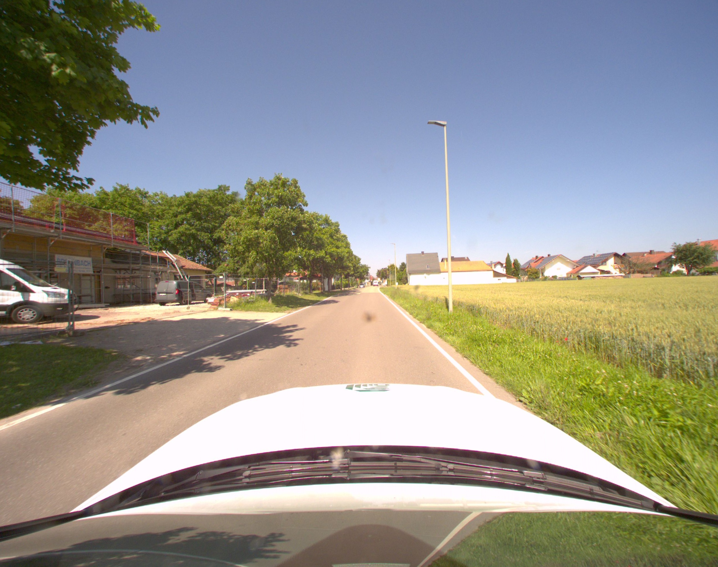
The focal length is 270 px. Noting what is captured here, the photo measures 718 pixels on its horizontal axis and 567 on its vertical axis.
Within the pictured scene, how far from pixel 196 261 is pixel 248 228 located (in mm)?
26912

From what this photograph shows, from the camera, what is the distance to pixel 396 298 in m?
21.5

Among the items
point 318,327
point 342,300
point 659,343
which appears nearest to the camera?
point 659,343

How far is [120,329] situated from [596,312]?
13568mm

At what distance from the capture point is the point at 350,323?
32.8 feet

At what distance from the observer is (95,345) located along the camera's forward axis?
656 centimetres

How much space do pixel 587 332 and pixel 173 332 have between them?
1083cm

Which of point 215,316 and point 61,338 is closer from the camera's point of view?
point 61,338

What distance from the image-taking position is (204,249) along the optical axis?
40127 millimetres

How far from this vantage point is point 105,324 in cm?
964

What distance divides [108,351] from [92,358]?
552 mm

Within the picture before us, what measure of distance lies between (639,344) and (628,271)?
9976cm

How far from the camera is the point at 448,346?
6157 millimetres

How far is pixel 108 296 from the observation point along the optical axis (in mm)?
21298

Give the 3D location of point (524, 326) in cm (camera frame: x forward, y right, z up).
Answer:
(733, 437, -120)

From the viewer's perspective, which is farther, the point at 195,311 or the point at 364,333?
the point at 195,311

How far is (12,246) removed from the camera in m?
15.6

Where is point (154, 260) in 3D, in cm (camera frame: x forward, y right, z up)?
(2592, -2017, 200)

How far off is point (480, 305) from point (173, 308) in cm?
1762

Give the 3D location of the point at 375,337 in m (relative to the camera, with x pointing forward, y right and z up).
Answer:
(7.35, 0.31, -1.51)

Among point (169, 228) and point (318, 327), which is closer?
point (318, 327)

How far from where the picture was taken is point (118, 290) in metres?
22.1

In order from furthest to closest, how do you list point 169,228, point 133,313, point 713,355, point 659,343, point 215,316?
1. point 169,228
2. point 133,313
3. point 215,316
4. point 659,343
5. point 713,355
